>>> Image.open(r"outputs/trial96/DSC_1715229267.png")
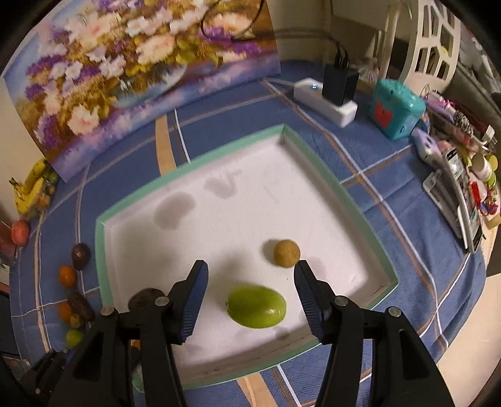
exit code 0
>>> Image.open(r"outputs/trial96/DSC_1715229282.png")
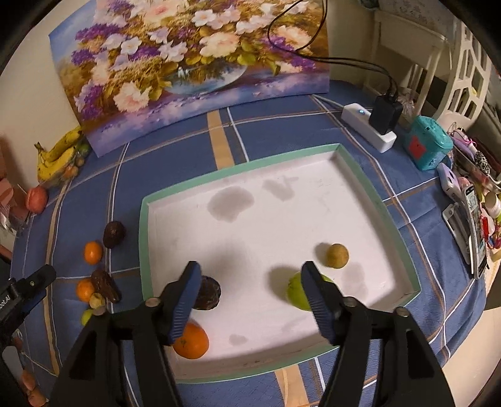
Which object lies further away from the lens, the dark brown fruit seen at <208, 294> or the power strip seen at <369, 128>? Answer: The power strip.
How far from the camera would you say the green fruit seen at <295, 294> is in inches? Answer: 6.2 inches.
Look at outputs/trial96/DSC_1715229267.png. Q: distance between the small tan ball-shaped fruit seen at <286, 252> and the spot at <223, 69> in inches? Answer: 14.3 inches.
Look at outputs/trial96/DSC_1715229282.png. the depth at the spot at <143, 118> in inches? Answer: 12.7 inches.
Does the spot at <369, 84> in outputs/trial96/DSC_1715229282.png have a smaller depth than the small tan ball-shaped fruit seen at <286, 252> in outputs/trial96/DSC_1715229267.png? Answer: No.
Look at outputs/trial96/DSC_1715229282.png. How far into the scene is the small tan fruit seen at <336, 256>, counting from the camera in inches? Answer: 7.0 inches.
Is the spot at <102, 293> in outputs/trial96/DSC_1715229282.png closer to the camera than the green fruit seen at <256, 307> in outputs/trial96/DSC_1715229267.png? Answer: No.
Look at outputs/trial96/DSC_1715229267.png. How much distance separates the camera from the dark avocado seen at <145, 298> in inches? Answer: 6.0 inches.
